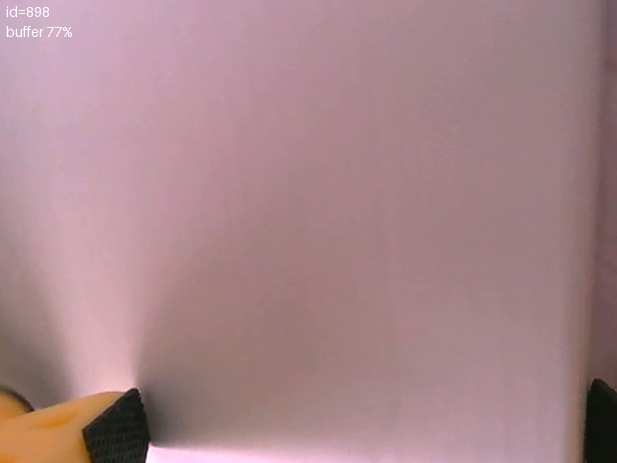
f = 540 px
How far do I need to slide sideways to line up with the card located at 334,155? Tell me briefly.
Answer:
For the card located at 334,155: 0.2 in to the left.
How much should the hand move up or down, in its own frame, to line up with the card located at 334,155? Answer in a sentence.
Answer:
You need 1.7 in up.
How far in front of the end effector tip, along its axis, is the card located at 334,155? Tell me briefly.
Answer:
0.6 in in the pointing direction.
